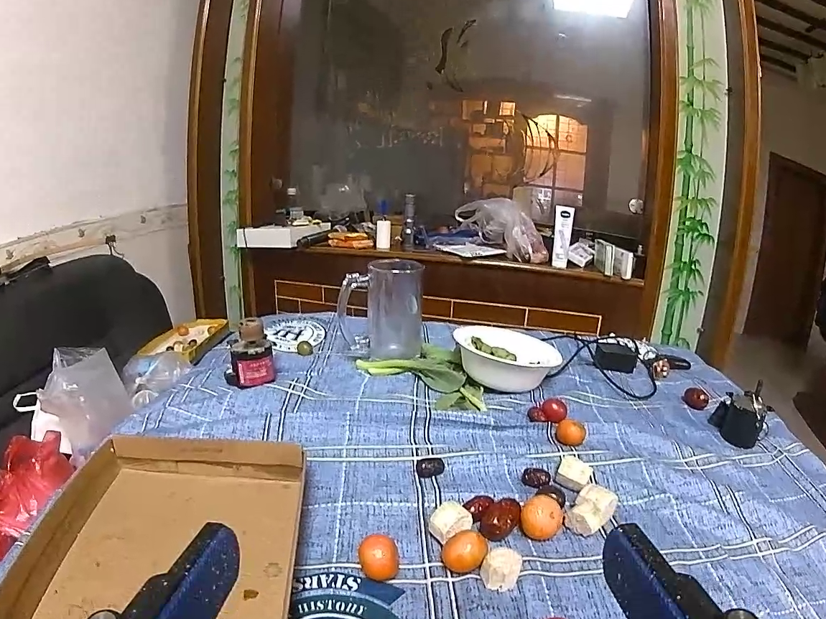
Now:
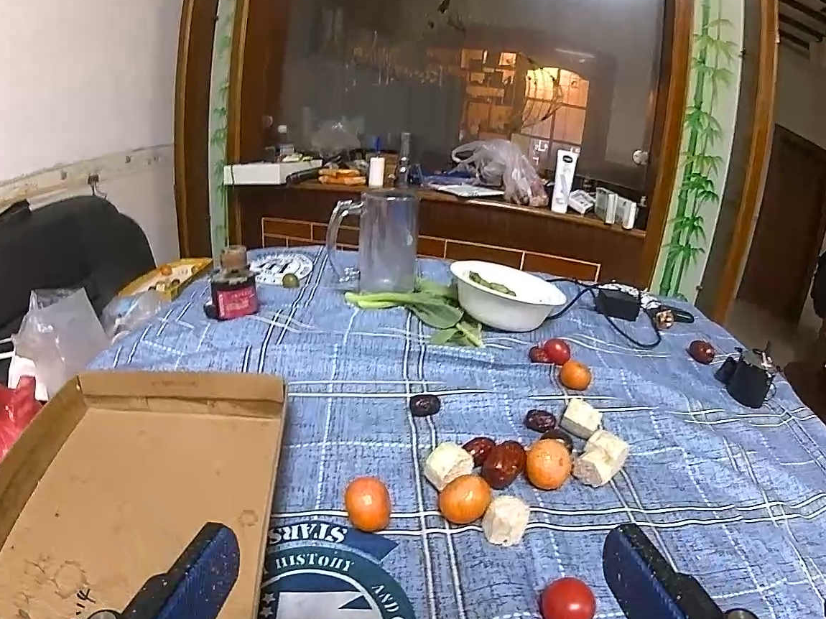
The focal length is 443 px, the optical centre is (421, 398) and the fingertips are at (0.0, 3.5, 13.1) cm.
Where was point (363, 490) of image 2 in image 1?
[375, 545]
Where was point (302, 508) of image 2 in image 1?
[321, 561]
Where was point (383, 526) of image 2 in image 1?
[392, 576]
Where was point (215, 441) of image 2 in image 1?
[240, 502]
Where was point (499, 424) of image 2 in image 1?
[498, 482]
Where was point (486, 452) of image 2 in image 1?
[484, 508]
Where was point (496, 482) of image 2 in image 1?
[493, 535]
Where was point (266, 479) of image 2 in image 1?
[288, 535]
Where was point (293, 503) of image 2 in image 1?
[313, 556]
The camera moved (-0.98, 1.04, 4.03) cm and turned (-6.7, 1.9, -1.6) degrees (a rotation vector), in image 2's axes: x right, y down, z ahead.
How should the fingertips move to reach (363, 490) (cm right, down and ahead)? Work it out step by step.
Same point in image 1: (375, 545)
Lens distortion: small
Without the rotation = (375, 545) rotated by (6.7, -1.9, 1.6) degrees = (358, 488)
Shift in x = 358 - 363 = -5 px, too small to triangulate
Depth ≈ 25.8 cm
Right of the camera ≈ -3.5 cm
Down from the camera ≈ 5.5 cm
From the fingertips = (right, down, depth) - fingertips = (-3.5, 5.5, 25.8) - (0.0, 3.5, 13.1) = (-3.5, 2.0, 12.7) cm
Is that point where the fingertips would close? no
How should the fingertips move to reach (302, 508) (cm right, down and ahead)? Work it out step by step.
Same point in image 1: (321, 561)
Lens distortion: small
Without the rotation = (321, 561) rotated by (6.7, -1.9, 1.6) degrees = (305, 502)
Shift in y = 502 - 508 = -6 px, too small to triangulate
Depth ≈ 27.7 cm
Right of the camera ≈ -7.8 cm
Down from the camera ≈ 7.3 cm
From the fingertips = (right, down, depth) - fingertips = (-7.8, 7.3, 27.7) - (0.0, 3.5, 13.1) = (-7.8, 3.8, 14.6) cm
Is that point where the fingertips would close? no
